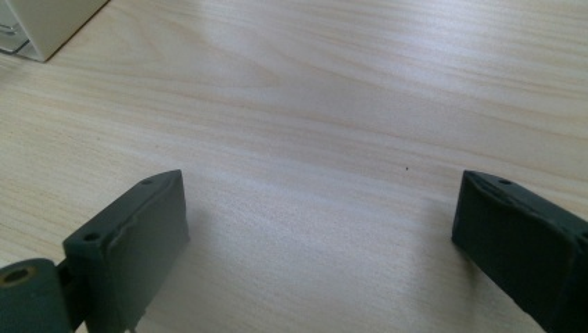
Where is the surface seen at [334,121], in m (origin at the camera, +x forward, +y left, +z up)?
(0.120, -0.016, 0.018)

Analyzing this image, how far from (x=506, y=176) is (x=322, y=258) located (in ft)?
0.244

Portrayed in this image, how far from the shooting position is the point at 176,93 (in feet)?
0.412

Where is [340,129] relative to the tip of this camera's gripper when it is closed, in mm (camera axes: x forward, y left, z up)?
(6, -9, 21)

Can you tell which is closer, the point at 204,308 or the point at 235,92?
the point at 204,308

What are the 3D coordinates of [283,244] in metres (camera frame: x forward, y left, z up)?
(0.097, 0.003, -0.025)

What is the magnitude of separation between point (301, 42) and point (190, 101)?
58 millimetres

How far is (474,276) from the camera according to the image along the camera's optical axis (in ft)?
0.300

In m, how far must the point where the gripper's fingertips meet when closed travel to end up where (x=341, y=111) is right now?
0.032

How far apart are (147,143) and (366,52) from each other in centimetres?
10.2

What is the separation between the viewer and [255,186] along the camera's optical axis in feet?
0.348

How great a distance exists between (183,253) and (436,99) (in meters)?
0.114

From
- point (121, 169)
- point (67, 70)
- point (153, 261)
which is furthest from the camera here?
point (67, 70)

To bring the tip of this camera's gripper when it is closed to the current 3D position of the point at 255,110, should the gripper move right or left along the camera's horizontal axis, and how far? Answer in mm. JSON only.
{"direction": "left", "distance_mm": 24}

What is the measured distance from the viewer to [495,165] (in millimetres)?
111

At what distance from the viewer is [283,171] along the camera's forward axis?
0.358 ft

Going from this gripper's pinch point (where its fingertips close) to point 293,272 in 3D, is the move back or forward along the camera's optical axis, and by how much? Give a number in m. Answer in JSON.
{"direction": "back", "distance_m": 0.020}

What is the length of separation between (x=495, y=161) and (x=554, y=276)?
0.062 m

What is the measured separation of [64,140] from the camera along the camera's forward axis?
11.4cm

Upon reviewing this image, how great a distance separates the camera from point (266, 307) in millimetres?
88

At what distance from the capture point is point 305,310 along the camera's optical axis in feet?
0.289

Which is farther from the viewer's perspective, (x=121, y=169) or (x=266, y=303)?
(x=121, y=169)

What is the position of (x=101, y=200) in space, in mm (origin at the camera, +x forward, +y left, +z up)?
(103, 66, -12)

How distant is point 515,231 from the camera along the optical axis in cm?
6.7

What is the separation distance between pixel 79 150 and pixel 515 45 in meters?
0.194

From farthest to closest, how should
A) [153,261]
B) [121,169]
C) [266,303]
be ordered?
[121,169] > [266,303] > [153,261]

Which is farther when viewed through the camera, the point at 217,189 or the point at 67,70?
the point at 67,70
